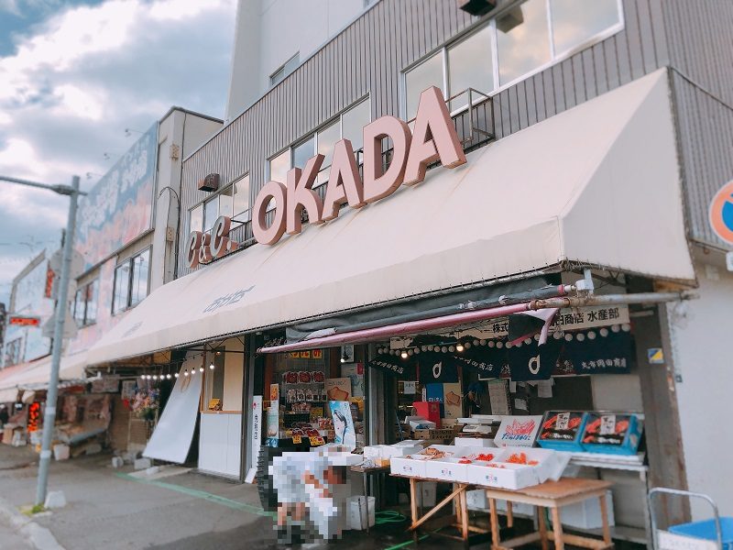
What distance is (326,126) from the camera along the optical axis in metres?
12.2

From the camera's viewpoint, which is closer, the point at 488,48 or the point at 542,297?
the point at 542,297

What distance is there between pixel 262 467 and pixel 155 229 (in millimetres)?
11055

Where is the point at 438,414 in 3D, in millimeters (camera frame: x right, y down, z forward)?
(1331, 2585, 10320)

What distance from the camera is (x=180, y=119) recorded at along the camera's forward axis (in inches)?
734

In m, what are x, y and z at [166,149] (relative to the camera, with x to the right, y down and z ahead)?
(-6.71, -4.19, 18.69)

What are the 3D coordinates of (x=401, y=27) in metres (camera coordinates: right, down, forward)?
(0.65, -4.58, 10.34)

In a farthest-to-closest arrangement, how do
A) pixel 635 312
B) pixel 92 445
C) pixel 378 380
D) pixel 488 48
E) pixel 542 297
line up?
pixel 92 445, pixel 378 380, pixel 488 48, pixel 635 312, pixel 542 297

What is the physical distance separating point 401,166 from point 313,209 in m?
2.43

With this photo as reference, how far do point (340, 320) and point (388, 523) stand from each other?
3.39m

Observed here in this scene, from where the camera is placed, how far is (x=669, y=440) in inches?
247

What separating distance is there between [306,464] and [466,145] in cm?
536

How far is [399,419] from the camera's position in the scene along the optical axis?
10953 millimetres

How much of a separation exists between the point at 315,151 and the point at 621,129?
25.1 feet

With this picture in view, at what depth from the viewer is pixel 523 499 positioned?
6.50m

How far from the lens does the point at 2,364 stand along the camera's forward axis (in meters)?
38.6

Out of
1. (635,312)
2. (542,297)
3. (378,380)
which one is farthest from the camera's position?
(378,380)

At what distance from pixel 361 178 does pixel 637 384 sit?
220 inches

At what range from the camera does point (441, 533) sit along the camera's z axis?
25.9 ft

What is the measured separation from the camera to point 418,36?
9.97 metres

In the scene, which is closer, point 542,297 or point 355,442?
point 542,297

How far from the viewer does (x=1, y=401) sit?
21.4 metres

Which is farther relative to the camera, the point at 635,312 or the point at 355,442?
the point at 355,442
